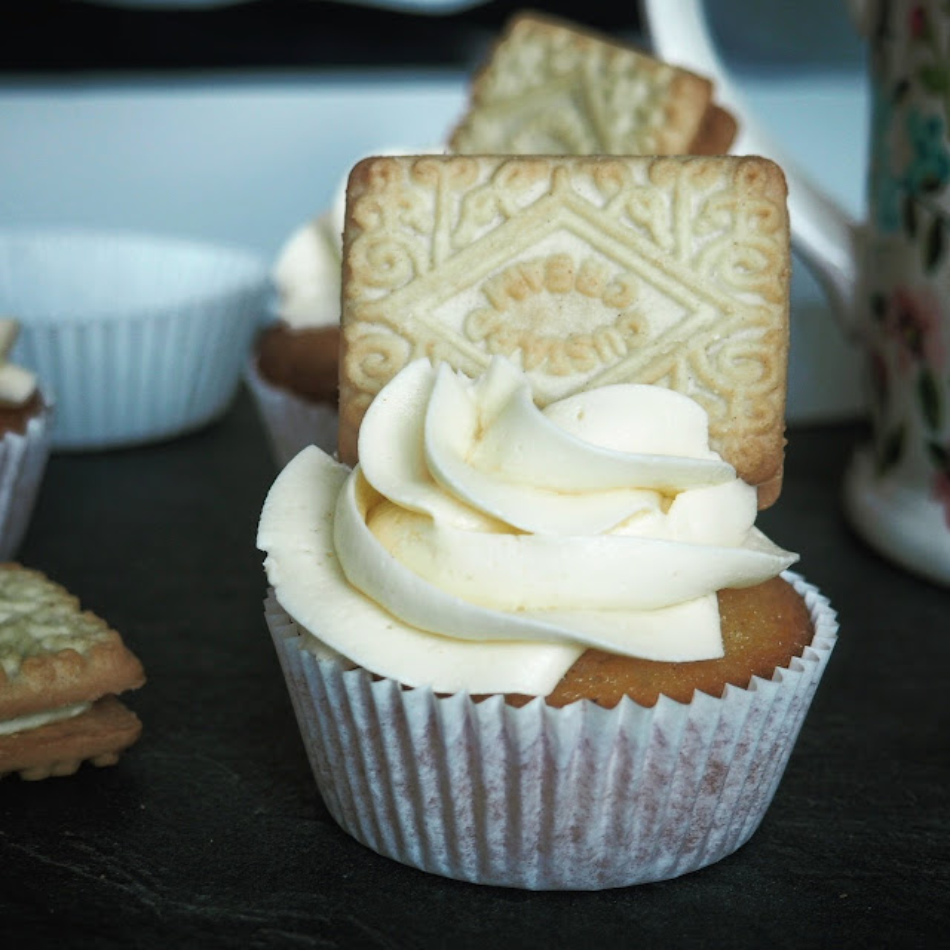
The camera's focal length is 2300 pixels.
- closest between the white cupcake liner at (546, 771) and the background cupcake at (305, 334): white cupcake liner
- measured depth of the buttercream frosting swirl at (512, 532) (centimeters): 27
- the custard cream biscuit at (575, 281) distance from viewpoint (centimeters): 28
- the surface at (31, 27) vs the surface at (601, 478) farther: surface at (31, 27)
- the surface at (926, 728) camera range (centimeters): 31
- the surface at (58, 356) distance to camera (centimeters): 41
